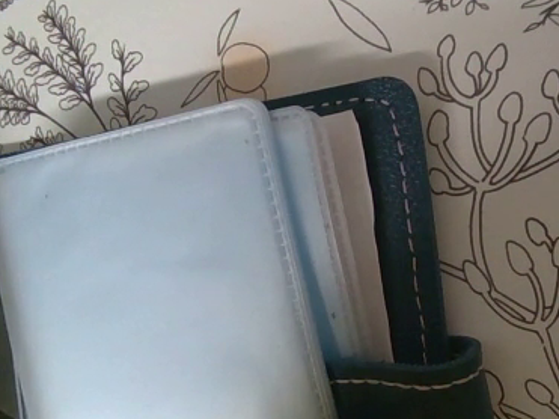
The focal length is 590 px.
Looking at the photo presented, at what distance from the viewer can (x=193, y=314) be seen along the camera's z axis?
91 millimetres

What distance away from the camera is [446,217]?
0.091m

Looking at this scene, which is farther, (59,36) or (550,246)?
(59,36)

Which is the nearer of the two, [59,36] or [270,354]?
[270,354]

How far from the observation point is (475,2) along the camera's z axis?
8.9 cm

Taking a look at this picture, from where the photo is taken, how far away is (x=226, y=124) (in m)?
0.087

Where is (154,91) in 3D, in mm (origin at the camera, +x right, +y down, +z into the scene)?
(-23, -22, 113)

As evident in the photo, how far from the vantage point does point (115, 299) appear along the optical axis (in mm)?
96

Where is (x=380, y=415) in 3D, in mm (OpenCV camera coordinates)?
(15, 30, 85)

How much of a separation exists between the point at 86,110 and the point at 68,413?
56 millimetres

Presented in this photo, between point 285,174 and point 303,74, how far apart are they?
0.076 feet

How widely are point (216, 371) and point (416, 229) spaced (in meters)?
0.037

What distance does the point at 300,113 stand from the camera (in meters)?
0.085

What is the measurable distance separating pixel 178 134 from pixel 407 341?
0.046m

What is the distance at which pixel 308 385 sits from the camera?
0.284 ft

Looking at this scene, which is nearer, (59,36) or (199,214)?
(199,214)

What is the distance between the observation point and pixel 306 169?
0.085 meters

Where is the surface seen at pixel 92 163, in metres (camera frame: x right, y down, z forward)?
(-0.029, -0.007, 0.096)

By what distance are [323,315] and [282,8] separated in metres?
0.053

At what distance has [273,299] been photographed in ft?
0.284

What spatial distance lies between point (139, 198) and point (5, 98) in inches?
2.10
